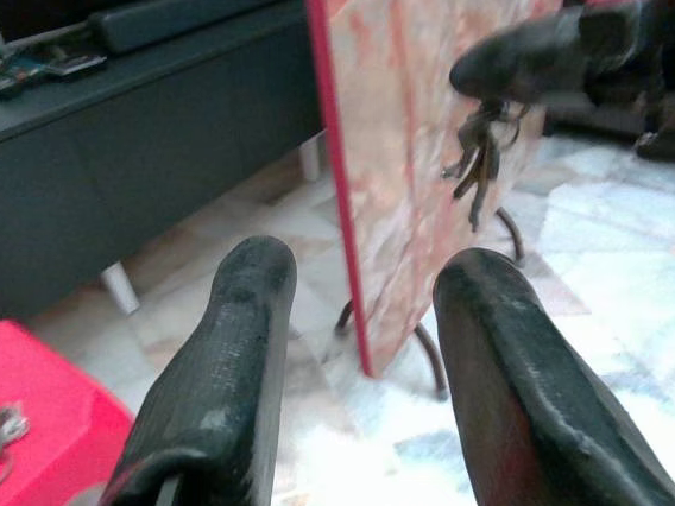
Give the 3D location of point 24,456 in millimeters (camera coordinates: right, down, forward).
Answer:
(-310, 202, 470)

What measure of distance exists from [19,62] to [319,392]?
88.7 centimetres

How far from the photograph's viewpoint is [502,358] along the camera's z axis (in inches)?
2.64

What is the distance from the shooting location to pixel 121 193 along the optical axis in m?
0.964

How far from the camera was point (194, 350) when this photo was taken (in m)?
0.064

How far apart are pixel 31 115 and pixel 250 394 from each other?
0.942 m

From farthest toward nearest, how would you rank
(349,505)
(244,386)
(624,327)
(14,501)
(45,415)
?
1. (624,327)
2. (349,505)
3. (45,415)
4. (14,501)
5. (244,386)

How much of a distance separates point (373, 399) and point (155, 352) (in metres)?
0.530

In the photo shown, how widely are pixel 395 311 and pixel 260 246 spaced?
62.2 centimetres

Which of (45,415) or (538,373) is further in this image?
(45,415)

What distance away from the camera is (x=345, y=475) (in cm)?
86.0

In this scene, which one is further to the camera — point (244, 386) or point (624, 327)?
point (624, 327)

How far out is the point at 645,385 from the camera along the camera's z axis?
0.934 meters

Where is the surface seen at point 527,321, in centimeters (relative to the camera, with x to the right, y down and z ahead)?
(2.8, 1.0, 7.2)

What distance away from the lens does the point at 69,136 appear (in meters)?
0.851

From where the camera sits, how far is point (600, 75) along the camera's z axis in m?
0.174

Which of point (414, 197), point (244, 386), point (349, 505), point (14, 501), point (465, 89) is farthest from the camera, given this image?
point (349, 505)

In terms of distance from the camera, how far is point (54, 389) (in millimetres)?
534

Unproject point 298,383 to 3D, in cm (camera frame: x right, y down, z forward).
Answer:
(-8.3, 27.5, 102.4)

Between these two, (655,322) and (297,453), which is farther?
(655,322)

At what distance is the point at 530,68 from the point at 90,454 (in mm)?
532

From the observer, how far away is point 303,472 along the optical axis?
0.873 meters

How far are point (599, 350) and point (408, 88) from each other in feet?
2.458
